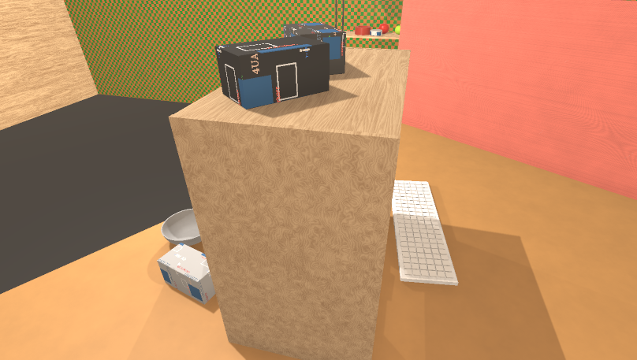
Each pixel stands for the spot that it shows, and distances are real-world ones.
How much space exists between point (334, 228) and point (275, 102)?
18.7cm

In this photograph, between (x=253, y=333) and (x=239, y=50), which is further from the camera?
(x=253, y=333)

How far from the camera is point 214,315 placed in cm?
71.3

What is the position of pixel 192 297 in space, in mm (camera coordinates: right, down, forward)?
(-281, 263, 749)

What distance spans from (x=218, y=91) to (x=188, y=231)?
1.849 feet

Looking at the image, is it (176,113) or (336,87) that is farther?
(336,87)

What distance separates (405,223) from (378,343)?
370 millimetres

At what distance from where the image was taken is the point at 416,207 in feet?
3.270

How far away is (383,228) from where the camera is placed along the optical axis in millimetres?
417

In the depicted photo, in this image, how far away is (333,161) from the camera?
38.5 cm

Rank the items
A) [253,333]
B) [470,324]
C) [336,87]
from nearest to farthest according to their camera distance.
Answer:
[336,87] → [253,333] → [470,324]

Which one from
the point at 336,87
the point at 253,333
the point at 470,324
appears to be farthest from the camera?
the point at 470,324

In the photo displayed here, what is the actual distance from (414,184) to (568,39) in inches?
25.34

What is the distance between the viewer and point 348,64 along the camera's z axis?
63.5 cm

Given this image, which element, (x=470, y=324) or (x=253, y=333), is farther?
(x=470, y=324)

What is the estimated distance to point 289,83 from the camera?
450mm

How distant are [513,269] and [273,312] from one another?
60.2 centimetres

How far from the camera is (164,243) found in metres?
0.907

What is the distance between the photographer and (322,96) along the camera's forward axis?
473 millimetres

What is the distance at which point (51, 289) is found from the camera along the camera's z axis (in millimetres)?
779

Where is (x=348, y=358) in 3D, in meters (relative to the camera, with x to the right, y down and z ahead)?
(0.053, 0.317, 0.588)

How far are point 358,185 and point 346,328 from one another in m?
0.281

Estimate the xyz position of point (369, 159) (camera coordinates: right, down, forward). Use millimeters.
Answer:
(57, -23, 372)
